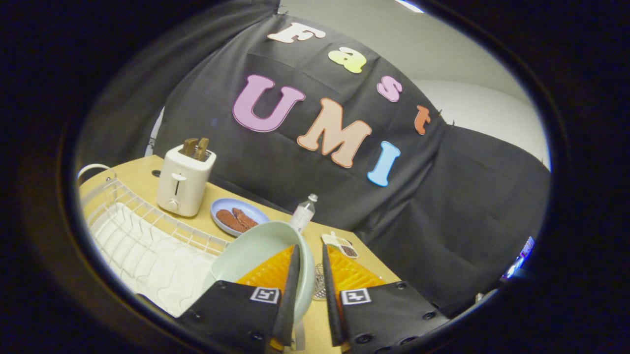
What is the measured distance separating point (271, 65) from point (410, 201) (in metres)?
1.43

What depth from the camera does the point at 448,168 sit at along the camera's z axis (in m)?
0.99

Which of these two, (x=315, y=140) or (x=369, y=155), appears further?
(x=369, y=155)

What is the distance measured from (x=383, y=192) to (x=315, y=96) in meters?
0.81

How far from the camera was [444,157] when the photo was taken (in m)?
1.05

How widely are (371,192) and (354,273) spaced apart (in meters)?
0.98

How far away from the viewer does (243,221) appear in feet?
1.59

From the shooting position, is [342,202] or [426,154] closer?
[342,202]

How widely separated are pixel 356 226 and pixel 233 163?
86.4 centimetres

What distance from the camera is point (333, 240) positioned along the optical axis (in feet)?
2.24

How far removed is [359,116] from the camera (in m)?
0.86

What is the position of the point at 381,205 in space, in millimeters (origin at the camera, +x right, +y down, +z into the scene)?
(442, 179, 1051)

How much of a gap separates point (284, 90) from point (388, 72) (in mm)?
808

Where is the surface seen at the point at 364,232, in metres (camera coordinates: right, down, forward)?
(0.338, 0.408, 1.078)

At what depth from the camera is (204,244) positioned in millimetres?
293

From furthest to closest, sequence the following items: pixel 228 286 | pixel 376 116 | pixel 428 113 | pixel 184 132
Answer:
pixel 428 113
pixel 376 116
pixel 184 132
pixel 228 286

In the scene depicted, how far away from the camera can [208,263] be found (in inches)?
9.67

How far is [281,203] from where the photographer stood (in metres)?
0.87

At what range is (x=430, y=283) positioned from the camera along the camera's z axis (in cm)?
65.6

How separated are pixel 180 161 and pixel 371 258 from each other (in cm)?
86.9

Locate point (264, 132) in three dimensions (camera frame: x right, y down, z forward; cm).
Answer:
(-26.3, -29.1, 73.1)

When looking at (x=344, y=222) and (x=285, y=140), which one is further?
(x=344, y=222)

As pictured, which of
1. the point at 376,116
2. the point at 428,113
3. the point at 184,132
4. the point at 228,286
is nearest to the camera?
the point at 228,286
